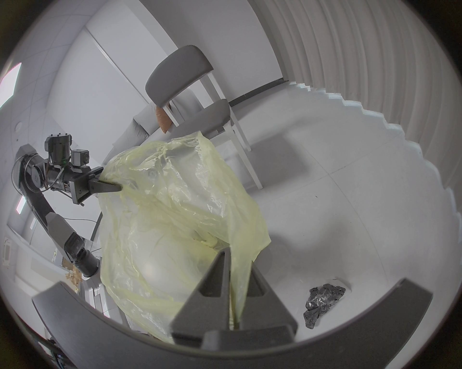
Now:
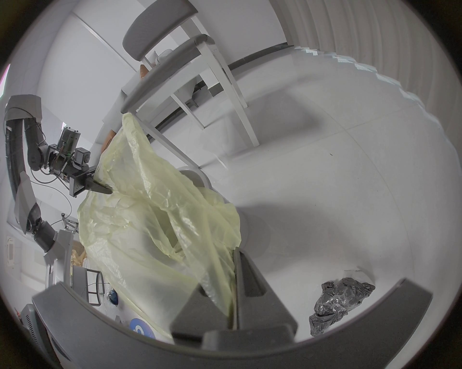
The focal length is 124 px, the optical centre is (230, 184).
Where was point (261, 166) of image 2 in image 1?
[264, 206]
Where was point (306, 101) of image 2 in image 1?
[299, 148]
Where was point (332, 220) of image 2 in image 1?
[315, 246]
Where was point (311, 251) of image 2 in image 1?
[300, 268]
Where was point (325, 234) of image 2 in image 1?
[310, 255]
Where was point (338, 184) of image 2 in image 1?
[320, 220]
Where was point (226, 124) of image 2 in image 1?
[234, 165]
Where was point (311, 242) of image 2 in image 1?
[300, 261]
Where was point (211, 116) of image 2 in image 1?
[219, 155]
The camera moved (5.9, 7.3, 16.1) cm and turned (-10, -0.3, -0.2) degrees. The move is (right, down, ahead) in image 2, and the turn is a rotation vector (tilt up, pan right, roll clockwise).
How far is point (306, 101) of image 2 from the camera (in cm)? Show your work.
In image 1: (299, 148)
Lens distortion: too large to triangulate
Depth by eye: about 49.7 cm
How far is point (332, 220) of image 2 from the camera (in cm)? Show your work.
In image 1: (315, 246)
Lens distortion: too large to triangulate
Depth by eye: about 27.2 cm
